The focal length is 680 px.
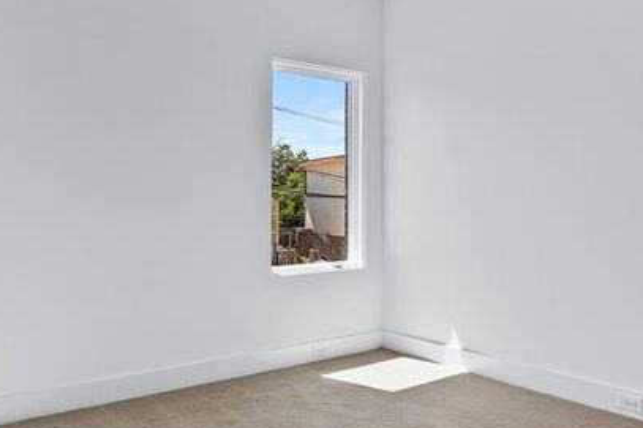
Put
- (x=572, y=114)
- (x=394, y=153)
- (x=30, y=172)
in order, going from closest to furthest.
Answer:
(x=30, y=172)
(x=572, y=114)
(x=394, y=153)

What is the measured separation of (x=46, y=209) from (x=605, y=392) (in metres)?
3.27

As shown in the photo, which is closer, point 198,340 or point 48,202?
point 48,202

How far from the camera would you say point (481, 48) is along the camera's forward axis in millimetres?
4641

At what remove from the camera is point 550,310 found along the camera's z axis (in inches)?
169

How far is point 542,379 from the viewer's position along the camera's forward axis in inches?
170

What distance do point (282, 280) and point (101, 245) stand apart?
1.38 m

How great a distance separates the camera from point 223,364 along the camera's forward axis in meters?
4.38

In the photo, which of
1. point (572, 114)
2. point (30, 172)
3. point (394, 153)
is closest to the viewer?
point (30, 172)

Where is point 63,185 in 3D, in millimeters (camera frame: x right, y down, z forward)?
(-1427, -157, 3639)

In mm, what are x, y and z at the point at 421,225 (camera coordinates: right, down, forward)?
(706, 76, 5066)

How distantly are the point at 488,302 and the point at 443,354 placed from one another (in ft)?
1.81

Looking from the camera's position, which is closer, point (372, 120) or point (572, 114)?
point (572, 114)

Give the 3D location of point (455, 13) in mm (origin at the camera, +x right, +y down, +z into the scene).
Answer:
(916, -1399, 4800)

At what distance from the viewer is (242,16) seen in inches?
175

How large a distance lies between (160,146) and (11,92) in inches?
36.4

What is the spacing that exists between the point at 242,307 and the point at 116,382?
985 mm

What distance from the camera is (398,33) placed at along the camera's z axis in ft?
17.1

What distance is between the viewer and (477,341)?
4.70 m

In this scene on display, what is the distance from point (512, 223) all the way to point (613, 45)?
1.21 metres

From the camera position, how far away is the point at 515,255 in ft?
14.7

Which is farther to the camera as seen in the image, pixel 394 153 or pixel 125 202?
pixel 394 153

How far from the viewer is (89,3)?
3716 mm
